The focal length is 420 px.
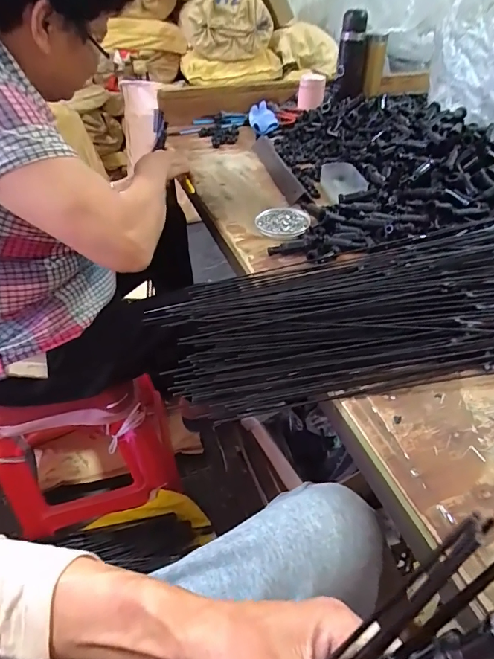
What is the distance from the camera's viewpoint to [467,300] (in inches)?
18.77

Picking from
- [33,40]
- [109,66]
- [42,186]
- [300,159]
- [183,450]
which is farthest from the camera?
[109,66]

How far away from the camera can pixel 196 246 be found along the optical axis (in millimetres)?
2048

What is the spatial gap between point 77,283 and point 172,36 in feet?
5.47

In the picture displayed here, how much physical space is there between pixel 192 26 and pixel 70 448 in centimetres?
173.6

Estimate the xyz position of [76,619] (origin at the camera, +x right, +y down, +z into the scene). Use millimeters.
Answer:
(-108, 183, 262)

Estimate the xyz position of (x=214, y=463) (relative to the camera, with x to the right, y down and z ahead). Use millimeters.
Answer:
(-91, 377, 1168)

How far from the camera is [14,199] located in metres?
0.52

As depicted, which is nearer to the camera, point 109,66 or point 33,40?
point 33,40

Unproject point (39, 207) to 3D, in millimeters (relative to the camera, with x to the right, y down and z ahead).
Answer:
(-258, -151, 518)

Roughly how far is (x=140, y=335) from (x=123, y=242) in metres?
0.20

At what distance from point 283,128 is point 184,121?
25.3cm

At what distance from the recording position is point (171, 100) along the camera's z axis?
38.40 inches

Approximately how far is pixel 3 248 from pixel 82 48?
304mm

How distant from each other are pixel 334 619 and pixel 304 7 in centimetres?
281.8

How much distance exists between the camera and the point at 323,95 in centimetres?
104.2

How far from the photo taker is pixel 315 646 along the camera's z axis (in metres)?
0.21

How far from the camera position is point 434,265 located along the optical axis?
1.689ft

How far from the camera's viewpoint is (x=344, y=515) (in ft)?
1.30

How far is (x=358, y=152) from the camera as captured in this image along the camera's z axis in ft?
2.83

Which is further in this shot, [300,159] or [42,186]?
[300,159]

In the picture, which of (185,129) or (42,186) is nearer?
(42,186)

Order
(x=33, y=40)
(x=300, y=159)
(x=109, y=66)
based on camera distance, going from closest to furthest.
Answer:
(x=33, y=40), (x=300, y=159), (x=109, y=66)
